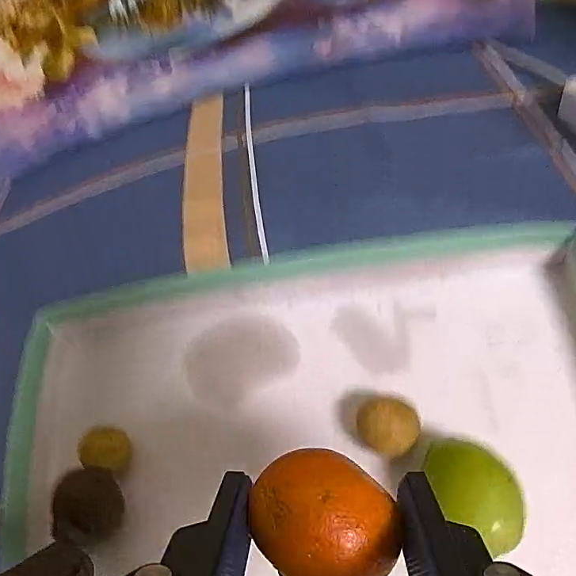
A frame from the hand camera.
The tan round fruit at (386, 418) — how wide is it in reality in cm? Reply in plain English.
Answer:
I'd say 2.6 cm.
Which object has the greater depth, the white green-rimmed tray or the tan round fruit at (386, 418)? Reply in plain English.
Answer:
I think the white green-rimmed tray.
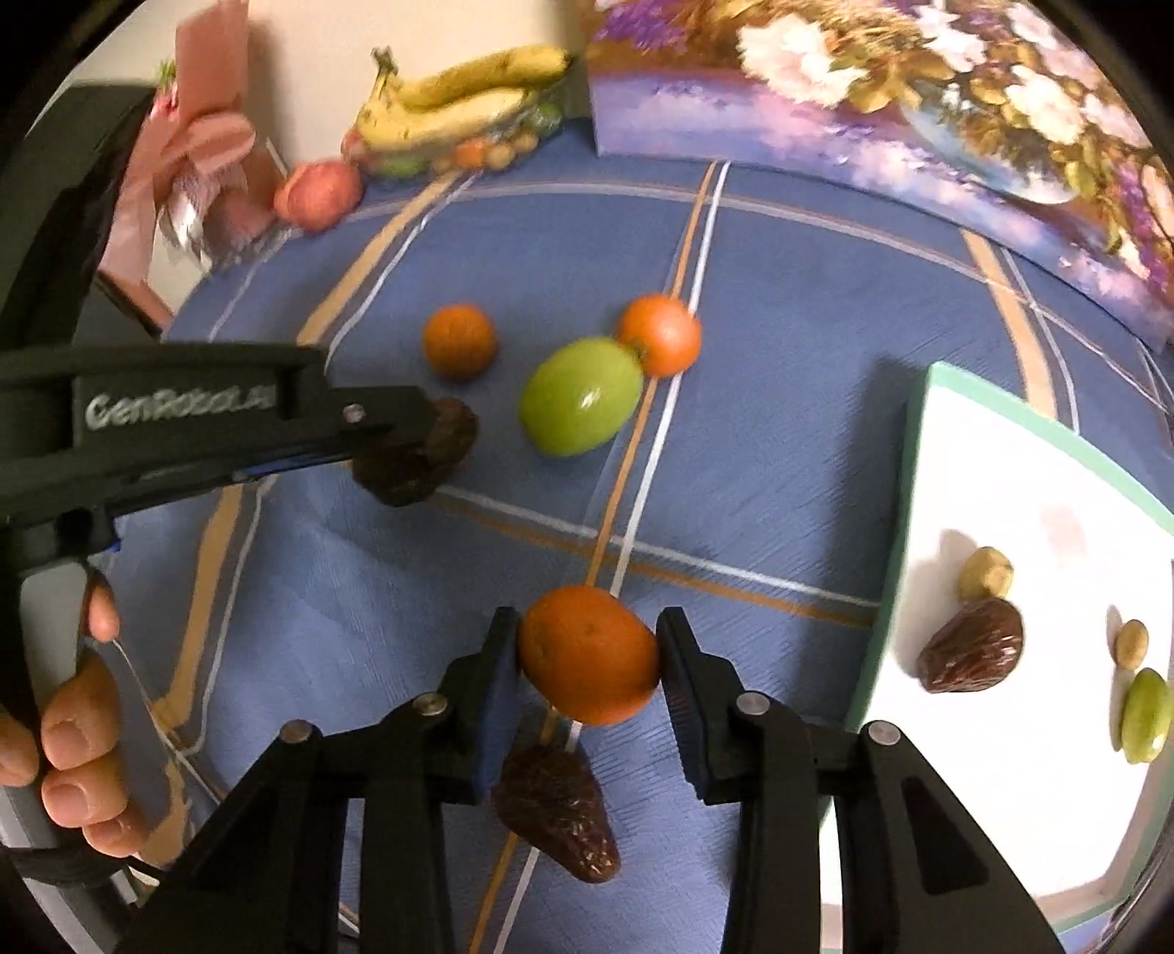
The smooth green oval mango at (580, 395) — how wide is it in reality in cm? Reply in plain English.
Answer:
I'd say 4.8 cm.
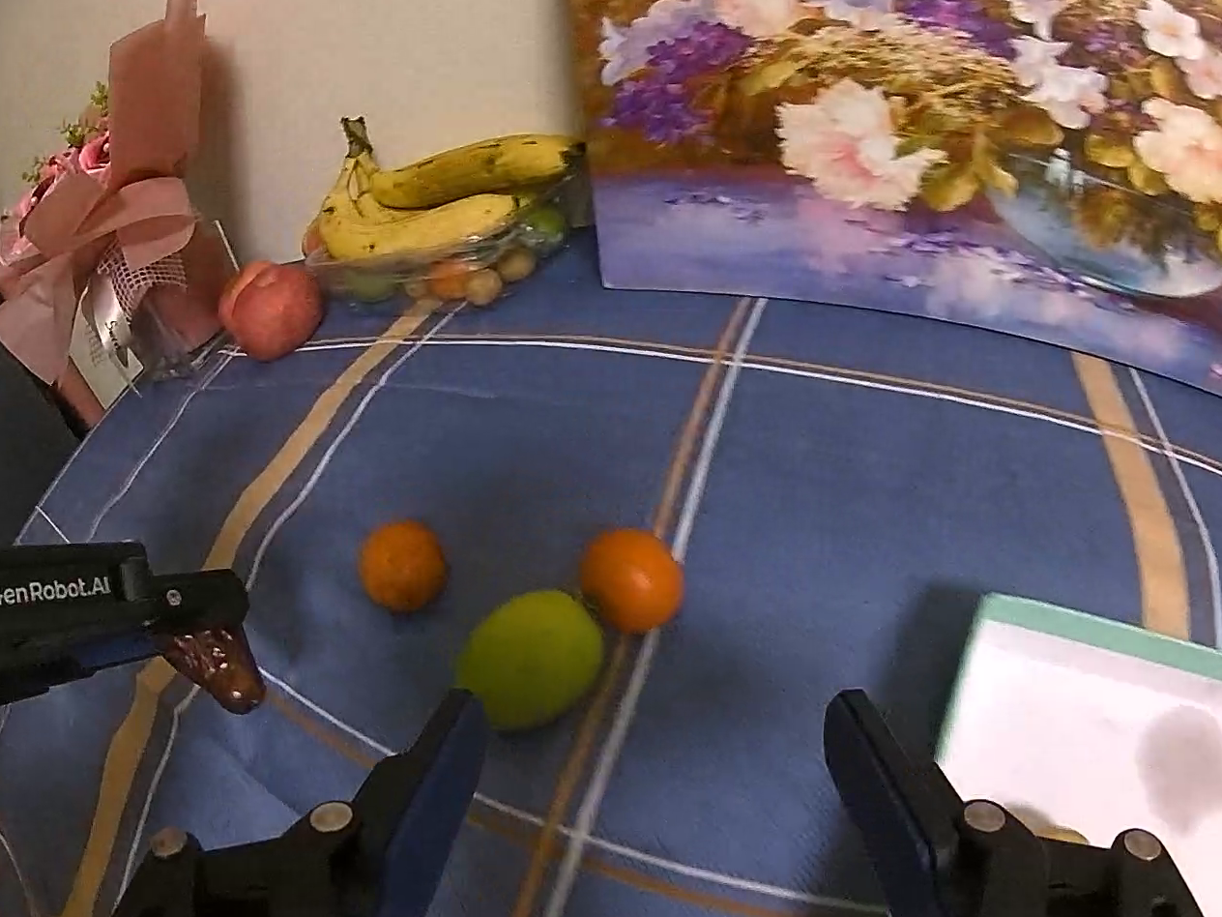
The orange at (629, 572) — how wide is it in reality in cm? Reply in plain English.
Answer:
I'd say 3.6 cm.
